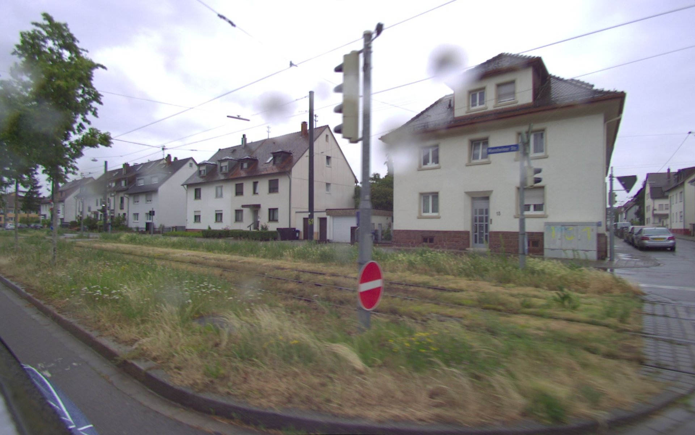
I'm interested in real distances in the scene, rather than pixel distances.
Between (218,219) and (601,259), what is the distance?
122ft

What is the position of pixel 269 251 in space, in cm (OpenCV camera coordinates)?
(-343, 161, 1703)

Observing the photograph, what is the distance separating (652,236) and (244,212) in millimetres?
33785

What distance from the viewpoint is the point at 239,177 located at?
38.4 m

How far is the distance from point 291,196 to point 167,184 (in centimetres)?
2846

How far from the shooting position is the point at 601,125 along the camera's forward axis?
52.2 ft

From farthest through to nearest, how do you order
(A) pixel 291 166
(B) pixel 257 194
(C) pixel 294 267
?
(B) pixel 257 194
(A) pixel 291 166
(C) pixel 294 267

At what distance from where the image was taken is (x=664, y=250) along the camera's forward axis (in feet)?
71.2

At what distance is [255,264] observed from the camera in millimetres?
12654

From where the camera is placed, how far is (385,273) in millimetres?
11013

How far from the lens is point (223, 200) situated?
4104 centimetres

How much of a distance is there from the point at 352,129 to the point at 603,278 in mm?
7432

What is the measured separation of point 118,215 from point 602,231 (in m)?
63.2

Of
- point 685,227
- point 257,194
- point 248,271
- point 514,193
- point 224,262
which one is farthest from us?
point 685,227

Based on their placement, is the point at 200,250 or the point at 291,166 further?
the point at 291,166

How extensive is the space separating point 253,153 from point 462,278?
36398 millimetres

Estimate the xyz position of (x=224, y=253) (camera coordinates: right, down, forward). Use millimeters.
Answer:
(-5967, 1823, 18330)

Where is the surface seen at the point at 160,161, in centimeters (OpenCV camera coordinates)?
(-3143, -927, 6269)

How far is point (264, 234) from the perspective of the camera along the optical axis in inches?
1226

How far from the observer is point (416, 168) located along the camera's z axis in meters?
21.9

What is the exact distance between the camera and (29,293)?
22.3 feet

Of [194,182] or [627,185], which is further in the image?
[194,182]
